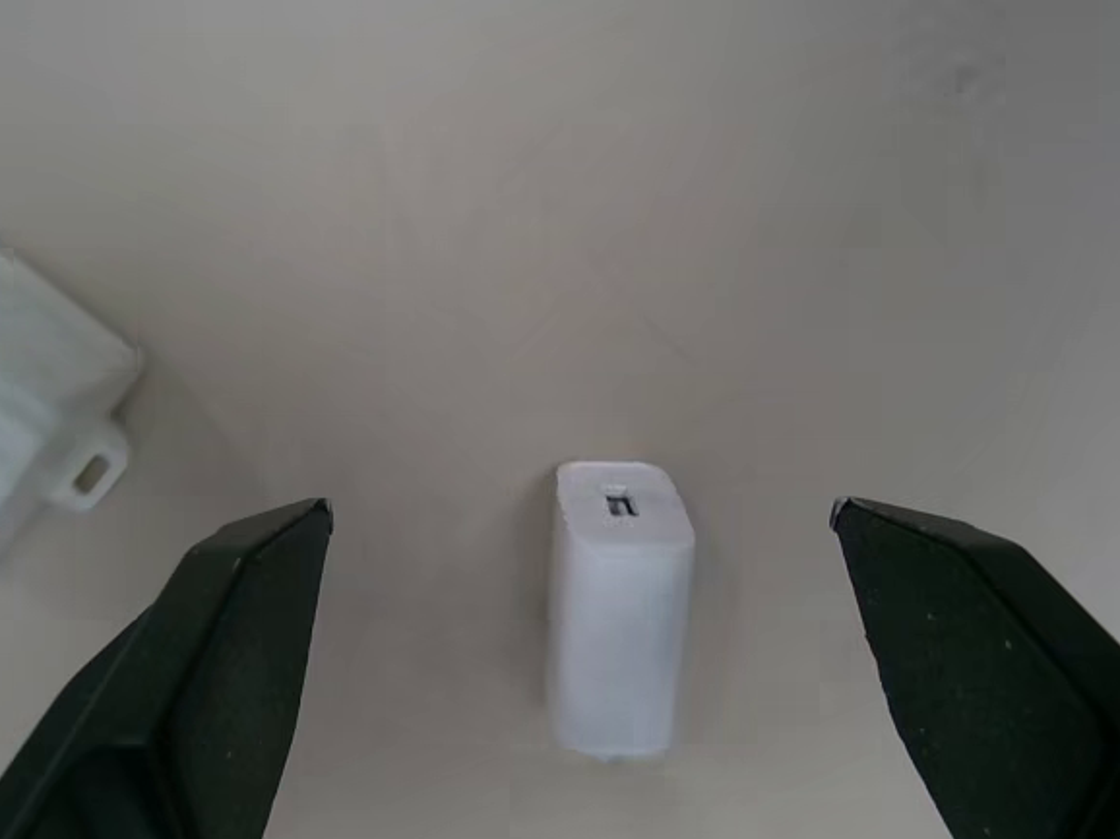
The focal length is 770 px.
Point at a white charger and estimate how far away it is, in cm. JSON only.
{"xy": [619, 630], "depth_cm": 11.1}
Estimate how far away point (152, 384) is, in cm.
11.7
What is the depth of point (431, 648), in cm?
13.7
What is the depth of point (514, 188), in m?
0.111
